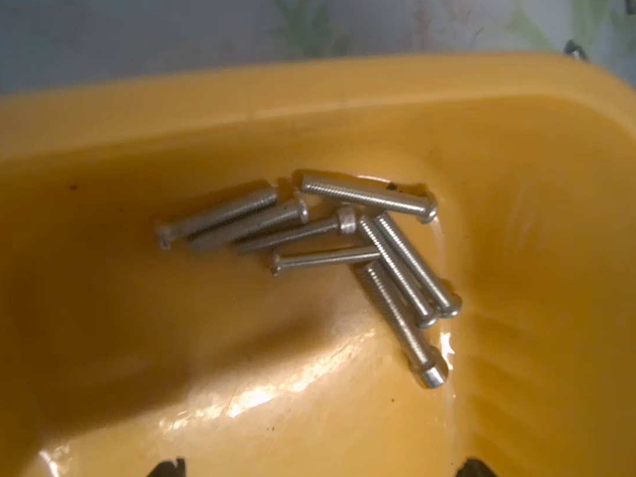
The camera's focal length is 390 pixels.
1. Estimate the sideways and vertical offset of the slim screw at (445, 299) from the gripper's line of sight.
43 mm right and 12 mm up, roughly.
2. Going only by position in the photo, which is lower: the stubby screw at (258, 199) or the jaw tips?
The jaw tips are lower in the photo.
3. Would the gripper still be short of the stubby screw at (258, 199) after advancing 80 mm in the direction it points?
no
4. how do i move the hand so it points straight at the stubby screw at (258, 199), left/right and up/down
17 mm left and 48 mm up, roughly.
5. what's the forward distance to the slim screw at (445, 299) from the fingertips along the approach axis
Around 48 mm to go.
